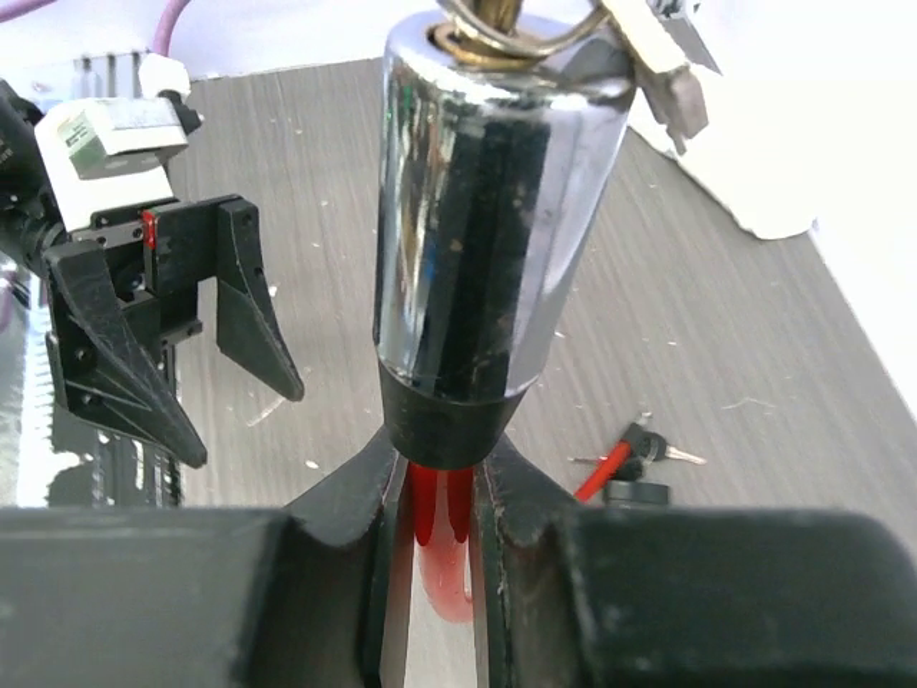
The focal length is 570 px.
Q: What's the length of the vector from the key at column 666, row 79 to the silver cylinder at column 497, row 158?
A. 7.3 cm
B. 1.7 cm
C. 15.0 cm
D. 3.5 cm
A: B. 1.7 cm
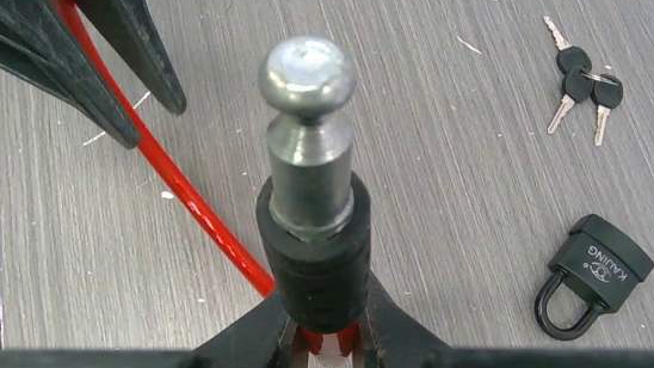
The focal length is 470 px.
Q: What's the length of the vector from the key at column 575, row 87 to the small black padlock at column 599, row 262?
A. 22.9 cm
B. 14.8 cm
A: B. 14.8 cm
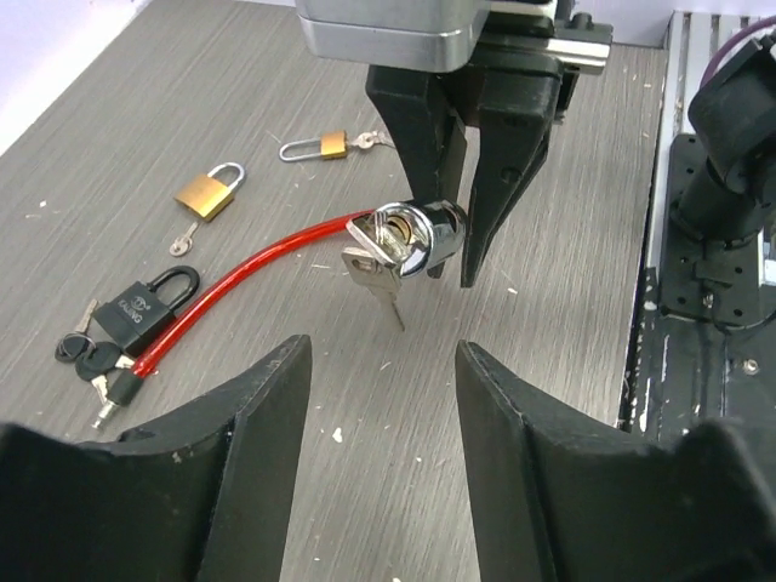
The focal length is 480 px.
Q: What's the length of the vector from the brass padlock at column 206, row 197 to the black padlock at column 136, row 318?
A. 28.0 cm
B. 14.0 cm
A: B. 14.0 cm
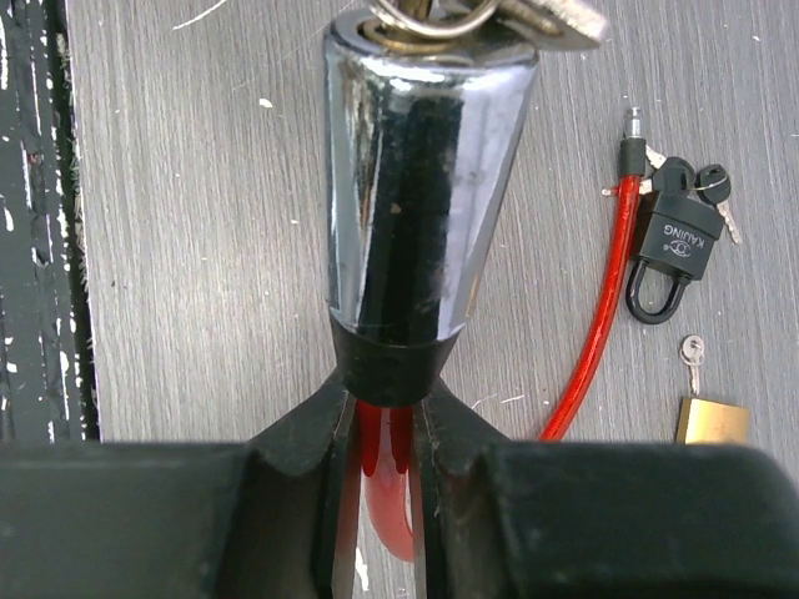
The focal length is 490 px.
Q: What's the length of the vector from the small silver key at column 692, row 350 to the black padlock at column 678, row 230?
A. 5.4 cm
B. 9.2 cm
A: B. 9.2 cm
